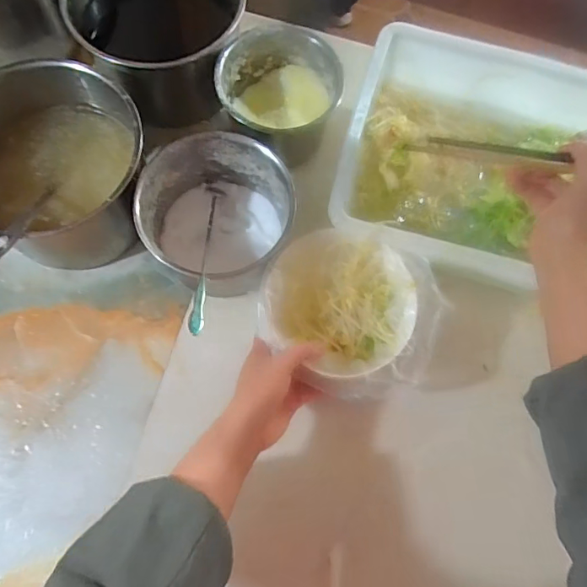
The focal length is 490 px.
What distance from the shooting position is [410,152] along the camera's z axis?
528 mm

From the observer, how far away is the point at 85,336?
562mm

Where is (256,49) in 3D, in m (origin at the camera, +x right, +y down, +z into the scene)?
(-0.044, -0.291, 0.590)

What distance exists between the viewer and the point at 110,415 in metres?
0.534

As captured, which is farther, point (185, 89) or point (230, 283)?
point (185, 89)

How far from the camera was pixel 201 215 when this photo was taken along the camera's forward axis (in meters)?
0.590

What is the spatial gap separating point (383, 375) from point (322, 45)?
37.8 centimetres

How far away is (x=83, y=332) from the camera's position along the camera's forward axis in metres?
0.562

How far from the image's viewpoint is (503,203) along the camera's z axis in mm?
577

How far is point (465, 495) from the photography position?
0.520 m

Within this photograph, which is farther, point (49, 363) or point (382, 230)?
point (49, 363)

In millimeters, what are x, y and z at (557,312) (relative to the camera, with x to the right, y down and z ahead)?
(220, 16, 412)

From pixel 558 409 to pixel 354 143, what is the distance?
32.5 centimetres

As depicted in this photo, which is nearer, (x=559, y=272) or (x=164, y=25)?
(x=559, y=272)

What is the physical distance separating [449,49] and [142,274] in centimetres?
45.0

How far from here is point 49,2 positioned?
581mm

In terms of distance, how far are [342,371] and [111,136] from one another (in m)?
0.381

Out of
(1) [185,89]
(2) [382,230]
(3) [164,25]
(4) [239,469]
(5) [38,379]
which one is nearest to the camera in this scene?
(4) [239,469]

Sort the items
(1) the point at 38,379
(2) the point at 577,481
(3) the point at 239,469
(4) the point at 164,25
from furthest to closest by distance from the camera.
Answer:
(4) the point at 164,25 → (1) the point at 38,379 → (3) the point at 239,469 → (2) the point at 577,481

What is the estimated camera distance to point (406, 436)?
1.755 feet

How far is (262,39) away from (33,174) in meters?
0.305

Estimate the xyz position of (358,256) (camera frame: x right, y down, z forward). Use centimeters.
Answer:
(7.0, -3.9, 53.1)

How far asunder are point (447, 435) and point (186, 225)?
0.377m
